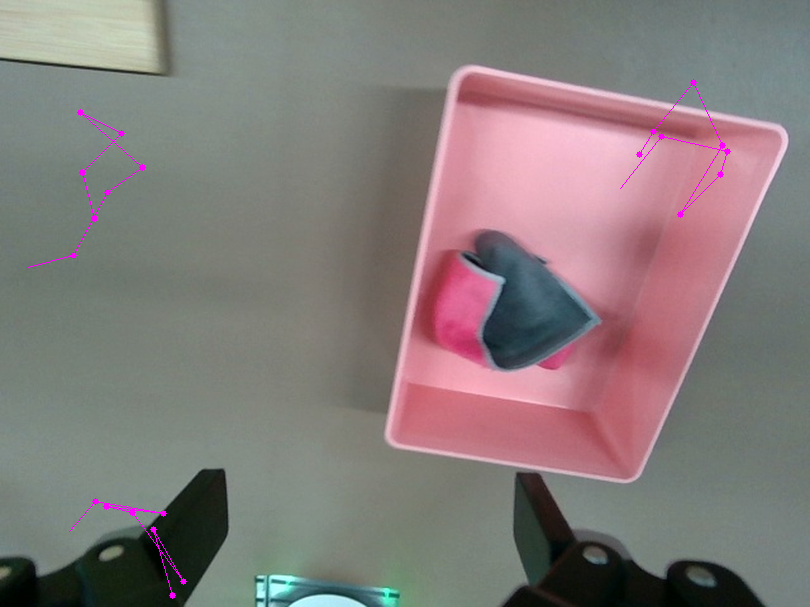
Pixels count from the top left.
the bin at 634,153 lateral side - right
